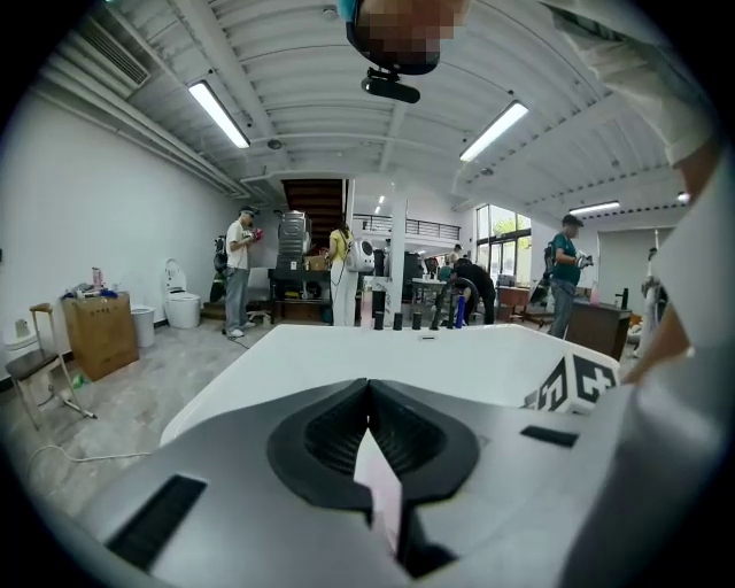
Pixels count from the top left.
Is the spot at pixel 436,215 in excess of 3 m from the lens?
Yep.
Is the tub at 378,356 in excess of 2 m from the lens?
Nope.
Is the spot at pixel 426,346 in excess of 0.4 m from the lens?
Yep.
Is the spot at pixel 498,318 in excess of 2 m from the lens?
Yep.
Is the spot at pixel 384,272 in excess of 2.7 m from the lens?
Yep.
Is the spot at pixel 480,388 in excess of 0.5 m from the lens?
Yep.
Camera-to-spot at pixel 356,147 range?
About 2.39 m.
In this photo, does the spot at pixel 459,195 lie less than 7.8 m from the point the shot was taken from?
Yep.
